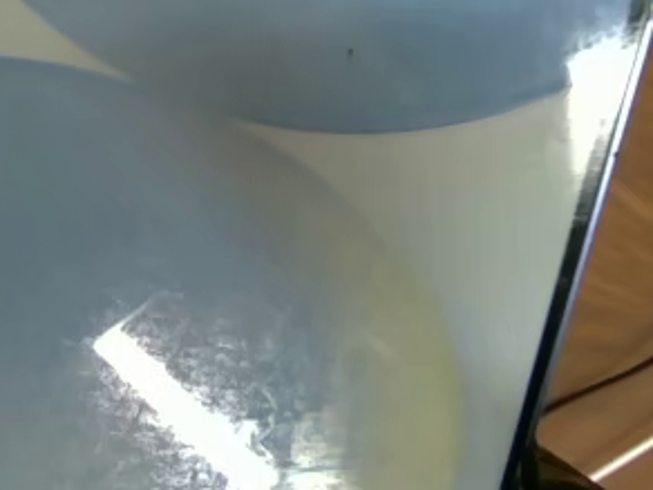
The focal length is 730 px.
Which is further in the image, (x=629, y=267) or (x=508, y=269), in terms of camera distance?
(x=629, y=267)

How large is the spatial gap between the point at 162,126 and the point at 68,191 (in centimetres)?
1.1

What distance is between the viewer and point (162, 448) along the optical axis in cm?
8.2

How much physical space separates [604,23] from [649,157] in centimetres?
23.9

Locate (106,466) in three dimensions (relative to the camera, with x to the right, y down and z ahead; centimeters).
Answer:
(-2.6, 2.6, 8.2)

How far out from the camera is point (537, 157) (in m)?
0.068

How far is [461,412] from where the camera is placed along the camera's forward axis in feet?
0.274

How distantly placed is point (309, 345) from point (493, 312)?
0.019 m

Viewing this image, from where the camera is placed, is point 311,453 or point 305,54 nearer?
point 305,54

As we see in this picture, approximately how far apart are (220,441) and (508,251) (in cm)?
3.8

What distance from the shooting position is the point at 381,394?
81 mm

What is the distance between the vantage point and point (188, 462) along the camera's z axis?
8.4 centimetres

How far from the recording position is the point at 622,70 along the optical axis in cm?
6.4

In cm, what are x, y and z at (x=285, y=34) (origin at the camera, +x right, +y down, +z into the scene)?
(-0.4, -1.7, 5.9)

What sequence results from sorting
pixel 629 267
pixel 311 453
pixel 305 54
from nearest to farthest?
1. pixel 305 54
2. pixel 311 453
3. pixel 629 267

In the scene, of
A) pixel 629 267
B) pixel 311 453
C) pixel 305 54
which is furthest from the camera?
pixel 629 267

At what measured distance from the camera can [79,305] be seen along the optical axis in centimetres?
7.1

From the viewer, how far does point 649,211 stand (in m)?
0.315

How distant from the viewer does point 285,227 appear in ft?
0.224

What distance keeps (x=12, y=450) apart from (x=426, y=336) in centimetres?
4.8

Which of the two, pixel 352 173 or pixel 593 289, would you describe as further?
pixel 593 289

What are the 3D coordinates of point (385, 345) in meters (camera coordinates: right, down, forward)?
(0.006, 0.010, 0.077)

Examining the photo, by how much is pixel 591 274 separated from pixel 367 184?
0.290 metres
